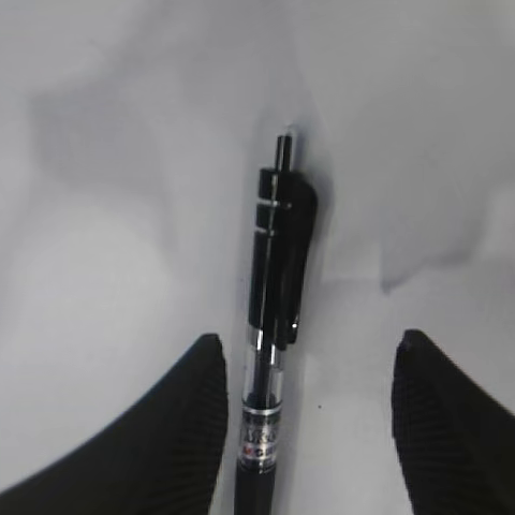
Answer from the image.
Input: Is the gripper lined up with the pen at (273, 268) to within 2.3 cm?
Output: yes
